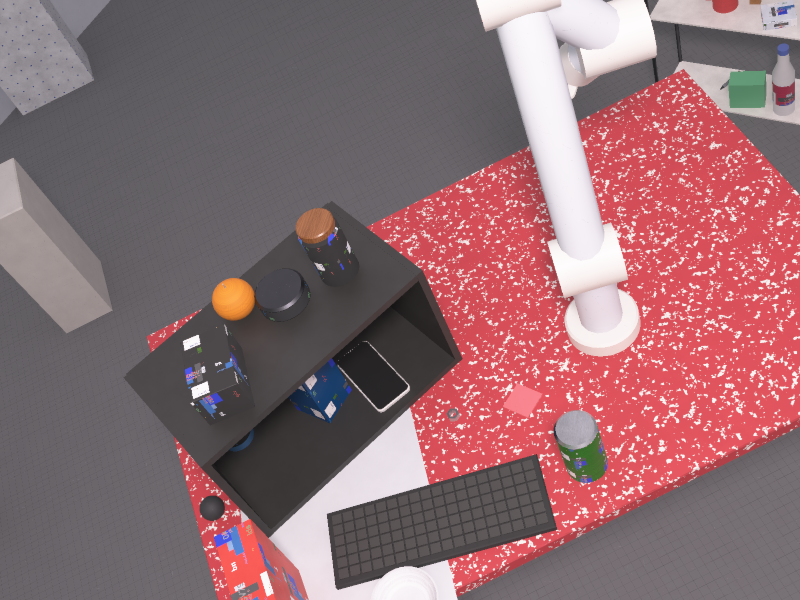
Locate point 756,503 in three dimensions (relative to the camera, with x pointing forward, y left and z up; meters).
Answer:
(2.427, -0.806, -0.460)

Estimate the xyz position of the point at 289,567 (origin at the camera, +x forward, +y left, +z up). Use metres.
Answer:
(1.673, 0.172, -0.417)

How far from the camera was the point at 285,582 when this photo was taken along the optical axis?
159.7 cm

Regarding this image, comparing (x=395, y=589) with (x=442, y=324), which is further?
(x=442, y=324)

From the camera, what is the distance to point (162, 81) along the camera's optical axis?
3991 mm

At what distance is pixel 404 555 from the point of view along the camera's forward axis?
1.674 meters

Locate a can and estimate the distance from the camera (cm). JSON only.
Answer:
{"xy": [581, 446], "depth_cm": 158.1}

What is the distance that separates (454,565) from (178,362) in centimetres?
53.9

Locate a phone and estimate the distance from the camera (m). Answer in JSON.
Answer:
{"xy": [373, 376], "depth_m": 1.883}

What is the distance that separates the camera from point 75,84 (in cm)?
410.0

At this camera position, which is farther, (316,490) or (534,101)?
(316,490)

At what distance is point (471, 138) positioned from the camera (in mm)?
3355

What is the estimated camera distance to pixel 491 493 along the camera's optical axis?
1.696 meters

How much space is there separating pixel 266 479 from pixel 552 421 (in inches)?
19.51

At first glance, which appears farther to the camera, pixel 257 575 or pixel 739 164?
pixel 739 164

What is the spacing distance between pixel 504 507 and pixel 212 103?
2529 millimetres

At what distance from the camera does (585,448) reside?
62.38 inches

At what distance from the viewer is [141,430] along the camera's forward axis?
306.2 cm

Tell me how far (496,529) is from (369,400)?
1.107ft
